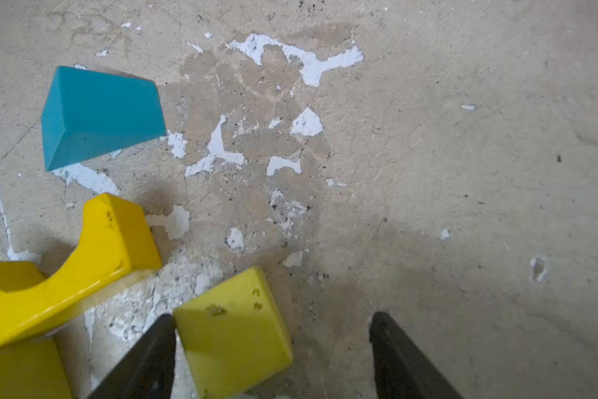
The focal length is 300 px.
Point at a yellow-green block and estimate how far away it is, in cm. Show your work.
Location: (230, 324)
Endpoints: (187, 360), (280, 314)
Span in pixels = √((280 − 187)² + (360 − 314)²) = 104 px
True span ≈ 3.0 cm
Depth = focal length × true span / span in pixels = 300 × 3.0 / 104 = 8.7 cm
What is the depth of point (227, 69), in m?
0.154
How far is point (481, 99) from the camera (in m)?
0.145
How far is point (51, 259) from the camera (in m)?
0.129
